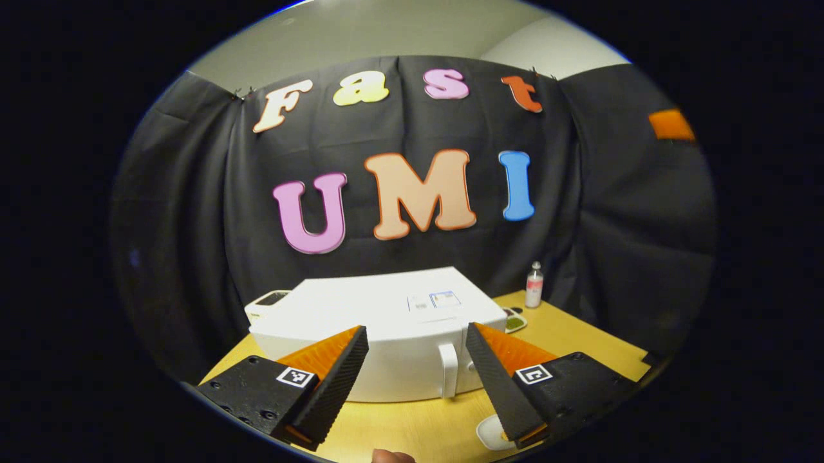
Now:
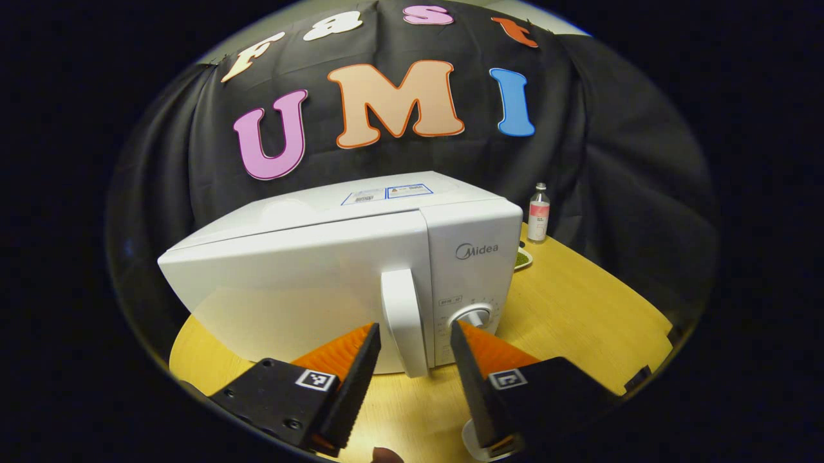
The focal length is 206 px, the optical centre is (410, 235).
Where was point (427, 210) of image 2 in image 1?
[460, 317]
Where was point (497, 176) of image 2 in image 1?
[502, 254]
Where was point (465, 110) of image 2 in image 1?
[477, 200]
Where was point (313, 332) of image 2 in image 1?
[390, 382]
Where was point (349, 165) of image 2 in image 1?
[382, 252]
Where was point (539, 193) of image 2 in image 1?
[535, 270]
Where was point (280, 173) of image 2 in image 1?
[321, 250]
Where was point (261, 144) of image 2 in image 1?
[302, 219]
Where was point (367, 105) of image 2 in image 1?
[399, 200]
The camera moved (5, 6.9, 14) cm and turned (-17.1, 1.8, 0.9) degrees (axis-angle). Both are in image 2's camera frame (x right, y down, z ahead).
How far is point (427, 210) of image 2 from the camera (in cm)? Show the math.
Match in image 1: (460, 317)
Lens distortion: too large to triangulate
Estimated depth ≈ 12.7 cm
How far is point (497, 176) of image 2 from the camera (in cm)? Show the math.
Match in image 1: (502, 254)
Lens distortion: too large to triangulate
Estimated depth ≈ 54.6 cm
